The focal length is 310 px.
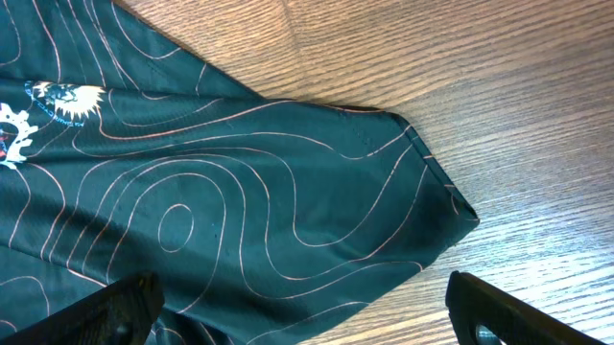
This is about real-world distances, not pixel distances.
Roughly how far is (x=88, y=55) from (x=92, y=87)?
0.02 meters

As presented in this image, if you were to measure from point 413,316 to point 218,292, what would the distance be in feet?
0.38

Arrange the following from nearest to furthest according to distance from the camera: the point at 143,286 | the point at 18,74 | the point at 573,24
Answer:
the point at 143,286 < the point at 573,24 < the point at 18,74

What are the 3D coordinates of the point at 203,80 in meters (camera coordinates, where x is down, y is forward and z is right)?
(-0.051, 0.175, -0.057)

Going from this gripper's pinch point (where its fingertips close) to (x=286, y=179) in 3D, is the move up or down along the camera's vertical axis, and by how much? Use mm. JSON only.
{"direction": "up", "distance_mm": 30}

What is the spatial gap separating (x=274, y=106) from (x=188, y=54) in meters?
0.06

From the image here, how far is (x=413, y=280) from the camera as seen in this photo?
17.7cm

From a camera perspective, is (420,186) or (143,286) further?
(420,186)

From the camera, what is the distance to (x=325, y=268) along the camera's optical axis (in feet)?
0.59

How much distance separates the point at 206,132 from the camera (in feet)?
0.58

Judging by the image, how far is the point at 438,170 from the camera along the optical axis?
0.17 metres

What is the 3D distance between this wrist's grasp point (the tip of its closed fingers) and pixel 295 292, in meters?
0.10

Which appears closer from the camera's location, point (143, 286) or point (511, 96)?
point (143, 286)

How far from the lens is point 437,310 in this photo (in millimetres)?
178

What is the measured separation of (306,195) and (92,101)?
137 mm

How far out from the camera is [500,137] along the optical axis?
0.552 ft

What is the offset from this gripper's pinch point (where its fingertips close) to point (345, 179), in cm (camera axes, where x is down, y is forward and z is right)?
(-3.0, 8.0, 2.4)

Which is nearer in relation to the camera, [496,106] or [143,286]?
[143,286]

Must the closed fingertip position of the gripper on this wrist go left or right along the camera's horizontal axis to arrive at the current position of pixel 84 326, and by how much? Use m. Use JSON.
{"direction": "left", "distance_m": 0.045}

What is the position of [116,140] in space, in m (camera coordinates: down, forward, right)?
(-0.018, 0.181, -0.110)

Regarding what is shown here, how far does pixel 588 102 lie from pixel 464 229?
0.307 ft

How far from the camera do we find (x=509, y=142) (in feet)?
0.55

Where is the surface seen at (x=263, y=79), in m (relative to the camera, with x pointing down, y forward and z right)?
(-0.052, 0.174, -0.023)

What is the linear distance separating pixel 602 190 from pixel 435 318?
115mm

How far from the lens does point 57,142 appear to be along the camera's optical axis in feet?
0.60

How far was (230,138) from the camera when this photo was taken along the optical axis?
0.18 metres

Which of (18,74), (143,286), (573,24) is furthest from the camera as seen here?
(18,74)
